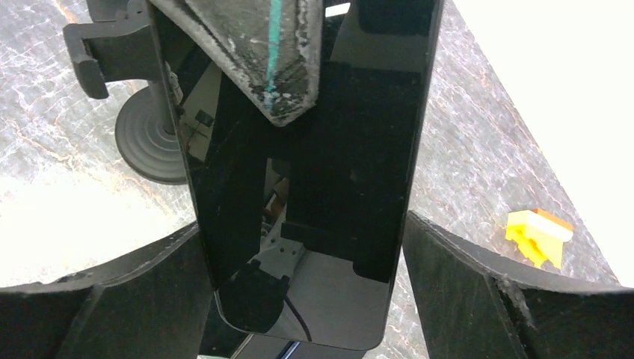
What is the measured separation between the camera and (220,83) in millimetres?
87

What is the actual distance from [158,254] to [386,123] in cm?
7.6

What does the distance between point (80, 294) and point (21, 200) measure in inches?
12.84

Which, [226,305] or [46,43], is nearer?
[226,305]

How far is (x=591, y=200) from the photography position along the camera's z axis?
0.500 meters

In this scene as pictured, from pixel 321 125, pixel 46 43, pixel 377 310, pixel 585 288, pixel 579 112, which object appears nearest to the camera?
pixel 585 288

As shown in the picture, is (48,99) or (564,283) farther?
(48,99)

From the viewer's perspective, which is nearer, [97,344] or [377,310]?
[97,344]

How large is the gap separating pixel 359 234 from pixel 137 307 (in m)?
0.068

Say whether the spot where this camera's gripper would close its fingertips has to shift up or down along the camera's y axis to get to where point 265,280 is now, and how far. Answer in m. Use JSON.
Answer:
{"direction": "down", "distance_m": 0.022}

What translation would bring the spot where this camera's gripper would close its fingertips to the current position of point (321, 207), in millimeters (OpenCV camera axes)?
(3, -8, -43)

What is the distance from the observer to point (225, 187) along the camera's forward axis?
106mm

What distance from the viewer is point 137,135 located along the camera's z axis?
1.064 ft

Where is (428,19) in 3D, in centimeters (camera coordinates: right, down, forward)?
(2.6, -3.7, 7.5)

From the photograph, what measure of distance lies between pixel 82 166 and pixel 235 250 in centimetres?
28.1

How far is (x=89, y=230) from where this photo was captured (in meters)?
0.304

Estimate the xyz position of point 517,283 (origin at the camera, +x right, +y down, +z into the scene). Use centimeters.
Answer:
(4.3, 2.2, 6.8)

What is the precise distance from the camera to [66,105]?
32.4cm

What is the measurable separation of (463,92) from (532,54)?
0.401ft

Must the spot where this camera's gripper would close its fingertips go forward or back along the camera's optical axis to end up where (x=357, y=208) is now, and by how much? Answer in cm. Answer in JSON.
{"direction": "back", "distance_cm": 4.4}

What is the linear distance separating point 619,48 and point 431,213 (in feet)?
1.036

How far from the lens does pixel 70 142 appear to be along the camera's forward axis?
0.317 meters

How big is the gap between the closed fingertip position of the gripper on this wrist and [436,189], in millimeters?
326

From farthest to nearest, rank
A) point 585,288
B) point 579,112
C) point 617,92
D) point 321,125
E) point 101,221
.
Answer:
point 579,112
point 617,92
point 101,221
point 321,125
point 585,288

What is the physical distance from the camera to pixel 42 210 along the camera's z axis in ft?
0.974

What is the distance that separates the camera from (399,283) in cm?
38.4

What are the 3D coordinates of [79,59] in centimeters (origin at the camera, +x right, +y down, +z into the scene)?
(-9.8, -5.0, 13.3)
